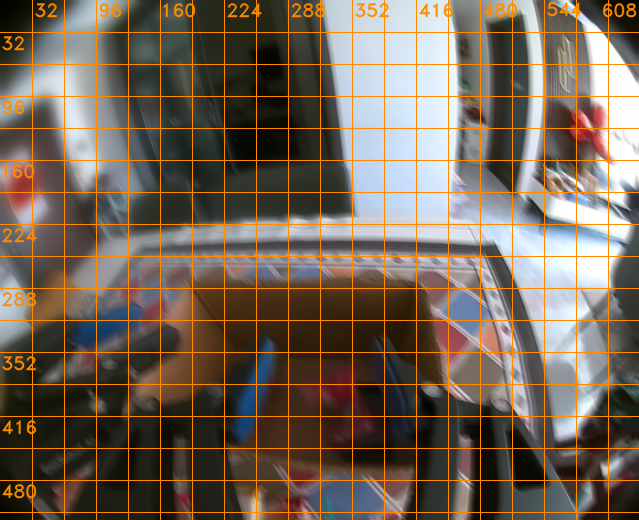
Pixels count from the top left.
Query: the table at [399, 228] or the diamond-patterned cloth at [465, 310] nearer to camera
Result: diamond-patterned cloth
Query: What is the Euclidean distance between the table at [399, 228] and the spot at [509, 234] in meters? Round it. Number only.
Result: 1.73
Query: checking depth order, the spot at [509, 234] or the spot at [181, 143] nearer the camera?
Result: spot at [181, 143]
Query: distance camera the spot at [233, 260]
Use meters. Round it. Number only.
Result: 0.50
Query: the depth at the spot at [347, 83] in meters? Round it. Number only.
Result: 0.89
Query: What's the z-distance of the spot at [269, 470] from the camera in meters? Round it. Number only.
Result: 0.21
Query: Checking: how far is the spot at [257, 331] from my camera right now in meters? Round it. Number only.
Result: 0.28
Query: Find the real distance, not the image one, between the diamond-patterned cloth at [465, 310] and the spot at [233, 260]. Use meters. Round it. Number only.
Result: 0.45
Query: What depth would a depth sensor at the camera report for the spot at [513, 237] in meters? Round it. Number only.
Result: 1.53
